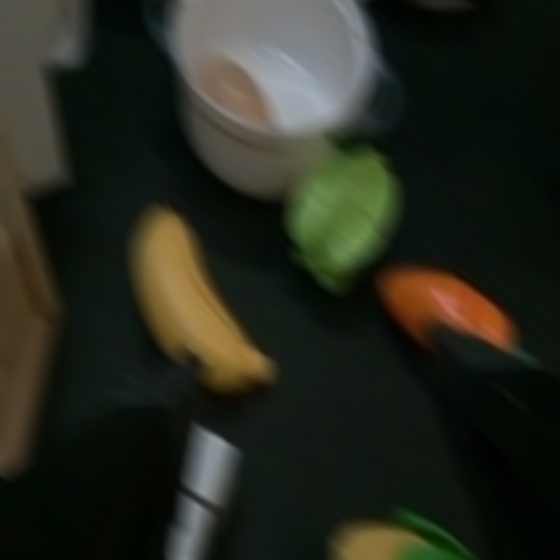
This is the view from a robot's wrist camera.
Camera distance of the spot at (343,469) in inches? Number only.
11.3

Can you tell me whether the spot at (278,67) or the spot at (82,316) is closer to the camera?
spot at (82,316)

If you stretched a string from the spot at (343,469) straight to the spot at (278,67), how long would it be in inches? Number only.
7.5

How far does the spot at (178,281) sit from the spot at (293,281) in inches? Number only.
2.7

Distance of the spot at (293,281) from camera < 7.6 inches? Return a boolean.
False

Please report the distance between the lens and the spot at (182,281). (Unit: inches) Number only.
11.2

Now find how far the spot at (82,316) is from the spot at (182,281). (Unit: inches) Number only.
2.2

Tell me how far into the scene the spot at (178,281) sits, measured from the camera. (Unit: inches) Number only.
11.2

